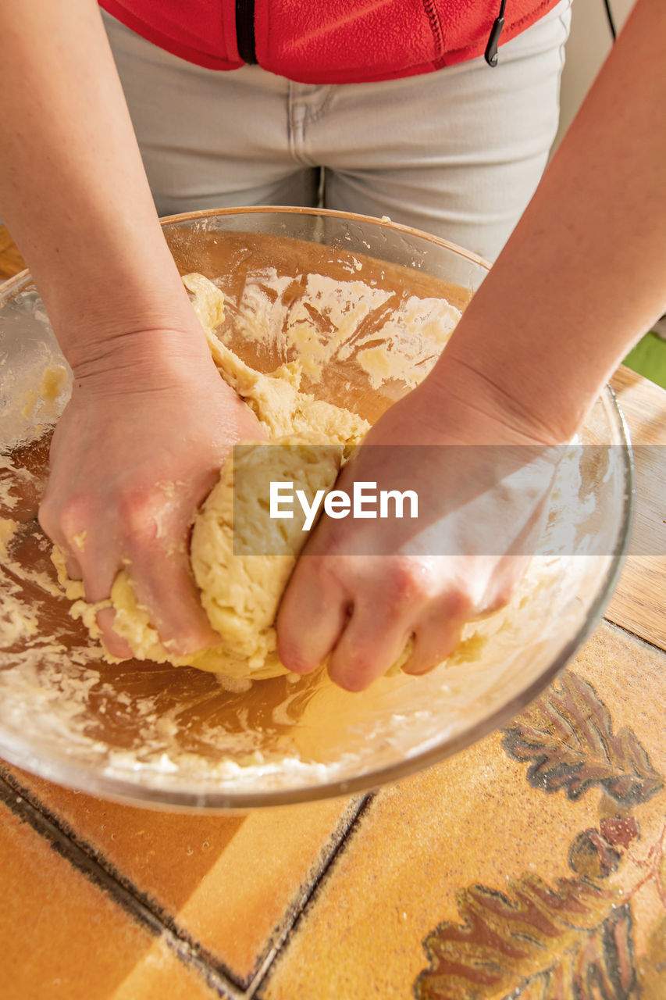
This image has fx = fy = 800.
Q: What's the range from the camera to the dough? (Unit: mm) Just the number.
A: 409
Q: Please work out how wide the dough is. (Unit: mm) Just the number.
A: 133
